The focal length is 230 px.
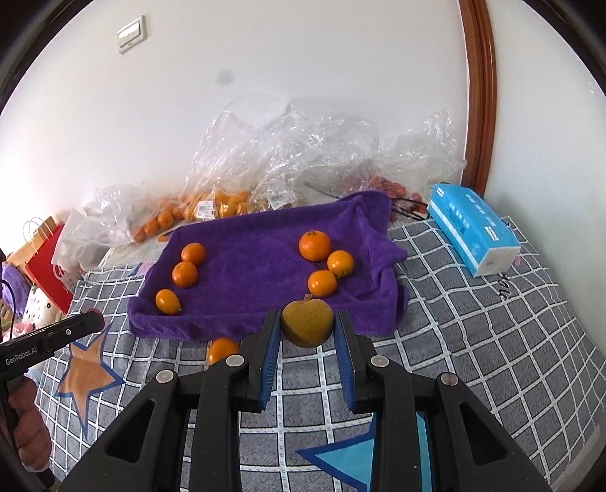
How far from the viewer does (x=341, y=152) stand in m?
0.340

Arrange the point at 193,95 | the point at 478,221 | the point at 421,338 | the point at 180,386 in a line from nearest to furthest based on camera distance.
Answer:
the point at 180,386 → the point at 421,338 → the point at 478,221 → the point at 193,95

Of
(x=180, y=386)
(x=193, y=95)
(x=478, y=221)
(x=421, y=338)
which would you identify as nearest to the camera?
(x=180, y=386)

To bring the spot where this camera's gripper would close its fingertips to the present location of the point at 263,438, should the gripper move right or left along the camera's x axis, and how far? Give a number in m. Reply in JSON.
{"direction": "left", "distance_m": 0.041}

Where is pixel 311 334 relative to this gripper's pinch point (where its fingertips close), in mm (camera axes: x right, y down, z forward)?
(1, 0, -22)

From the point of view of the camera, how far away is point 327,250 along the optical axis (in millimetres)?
312

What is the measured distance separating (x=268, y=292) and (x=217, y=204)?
23.9 centimetres

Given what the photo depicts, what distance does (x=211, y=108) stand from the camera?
40.2 cm

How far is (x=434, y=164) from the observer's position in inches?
15.91

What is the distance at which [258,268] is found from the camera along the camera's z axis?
33.1cm

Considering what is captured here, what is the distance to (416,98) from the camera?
0.391 metres

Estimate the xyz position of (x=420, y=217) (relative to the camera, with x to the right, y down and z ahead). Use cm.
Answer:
(19.7, -7.2, 36.8)

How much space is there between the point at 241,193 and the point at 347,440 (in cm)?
44.7

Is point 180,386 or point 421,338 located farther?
point 421,338

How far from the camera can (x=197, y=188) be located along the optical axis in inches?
17.32

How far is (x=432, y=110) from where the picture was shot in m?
0.405

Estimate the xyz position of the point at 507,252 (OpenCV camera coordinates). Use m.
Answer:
(0.270, -0.008, 0.230)

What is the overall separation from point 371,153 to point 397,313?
0.243 meters

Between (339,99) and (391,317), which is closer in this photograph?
(391,317)

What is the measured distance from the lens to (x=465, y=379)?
0.167m

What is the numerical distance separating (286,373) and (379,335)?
103 mm

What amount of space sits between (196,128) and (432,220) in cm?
52.5

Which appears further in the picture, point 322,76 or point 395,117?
point 395,117

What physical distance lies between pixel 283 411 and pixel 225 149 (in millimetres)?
448

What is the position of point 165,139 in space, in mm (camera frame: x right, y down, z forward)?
(-341, -287, 432)

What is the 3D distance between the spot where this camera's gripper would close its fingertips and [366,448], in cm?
13.5

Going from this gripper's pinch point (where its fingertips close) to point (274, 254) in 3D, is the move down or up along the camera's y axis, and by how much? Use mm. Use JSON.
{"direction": "up", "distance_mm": 42}
